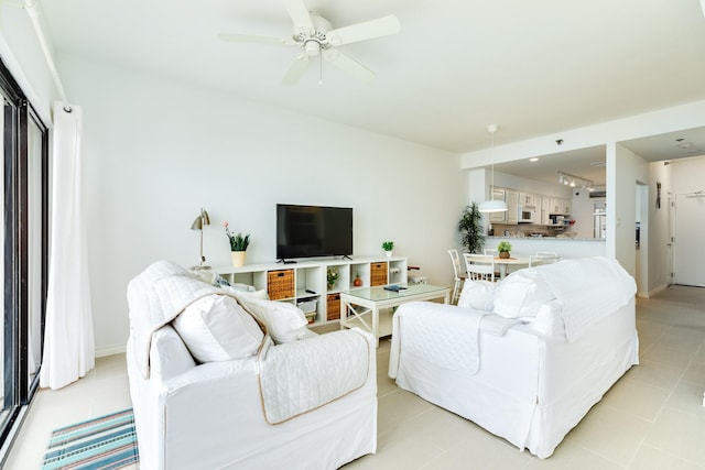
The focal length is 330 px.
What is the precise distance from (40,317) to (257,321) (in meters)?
2.34

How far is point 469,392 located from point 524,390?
346 mm

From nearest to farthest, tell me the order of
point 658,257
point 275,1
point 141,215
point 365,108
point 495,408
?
point 495,408 → point 275,1 → point 141,215 → point 365,108 → point 658,257

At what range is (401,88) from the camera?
11.3 ft

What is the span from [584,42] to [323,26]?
81.9 inches

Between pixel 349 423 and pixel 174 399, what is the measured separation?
2.70ft

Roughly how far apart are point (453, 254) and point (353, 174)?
217 cm

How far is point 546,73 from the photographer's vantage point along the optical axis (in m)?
3.11

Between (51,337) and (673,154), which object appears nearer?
(51,337)

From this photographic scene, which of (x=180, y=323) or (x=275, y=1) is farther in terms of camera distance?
(x=275, y=1)

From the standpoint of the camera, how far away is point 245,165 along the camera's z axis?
376 centimetres

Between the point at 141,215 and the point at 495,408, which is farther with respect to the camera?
the point at 141,215

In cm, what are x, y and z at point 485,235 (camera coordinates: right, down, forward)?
(261, 0, 645)

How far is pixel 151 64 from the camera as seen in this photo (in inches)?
117

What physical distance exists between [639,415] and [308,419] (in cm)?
212

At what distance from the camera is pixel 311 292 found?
4.05 m

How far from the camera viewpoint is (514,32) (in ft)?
8.15

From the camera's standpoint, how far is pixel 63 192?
8.06ft

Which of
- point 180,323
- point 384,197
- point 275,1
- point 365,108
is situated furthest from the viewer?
point 384,197

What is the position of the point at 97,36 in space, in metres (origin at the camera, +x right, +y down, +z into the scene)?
(-2.00, -1.56, 2.57)

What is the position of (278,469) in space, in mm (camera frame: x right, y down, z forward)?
(-305, 964, 1346)

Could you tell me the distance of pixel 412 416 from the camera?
2043 millimetres

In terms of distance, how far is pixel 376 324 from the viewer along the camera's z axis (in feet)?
10.1
